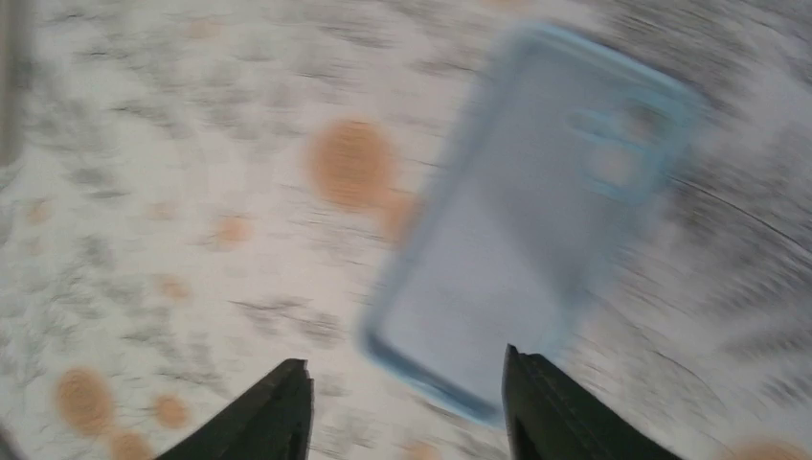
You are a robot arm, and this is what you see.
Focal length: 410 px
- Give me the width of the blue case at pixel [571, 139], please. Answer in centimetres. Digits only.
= 7.8
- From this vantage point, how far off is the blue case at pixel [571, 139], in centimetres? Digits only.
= 16.3
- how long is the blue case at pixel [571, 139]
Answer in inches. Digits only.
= 6.4
